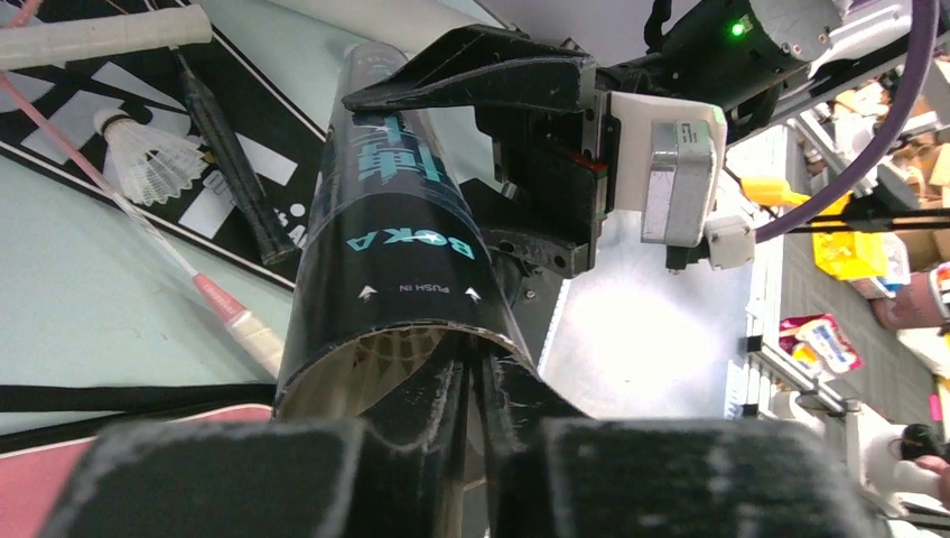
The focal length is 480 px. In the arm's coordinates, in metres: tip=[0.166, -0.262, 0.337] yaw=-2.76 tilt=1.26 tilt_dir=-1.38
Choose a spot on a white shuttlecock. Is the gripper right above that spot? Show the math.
White shuttlecock: pixel (159, 159)
Going straight down, the gripper lands at: (285, 397)
Error right in the picture ≈ -0.128 m
Error up in the picture ≈ 0.188 m
Picture right, in the arm's axes = (cos(yaw), sin(yaw)) = (cos(-2.76), sin(-2.76)) = (-0.928, -0.372)
Picture up, in the arm's axes = (-sin(yaw), cos(yaw)) = (0.372, -0.928)
Move = error right × picture right + error up × picture up = -0.128 × (-0.928, -0.372) + 0.188 × (0.372, -0.928) = (0.189, -0.127) m
Goal = tip + move = (0.166, -0.262) + (0.189, -0.127) = (0.355, -0.389) m
Length of the move = √(0.189² + (-0.127)²) = 0.228 m
Lined up (within 0.02 m)? 0.228 ≥ 0.02, so no
